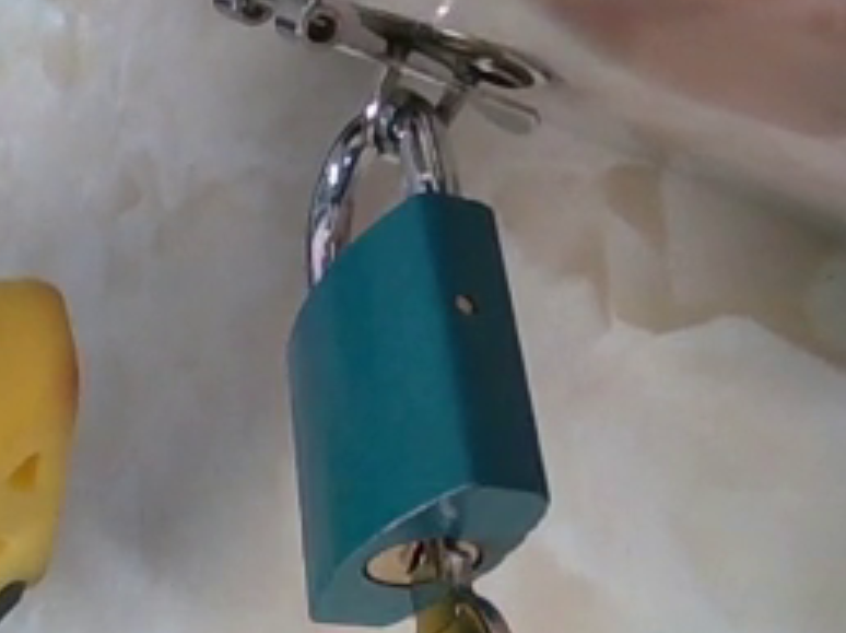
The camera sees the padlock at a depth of 85 millimetres.
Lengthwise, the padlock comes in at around 40 millimetres.
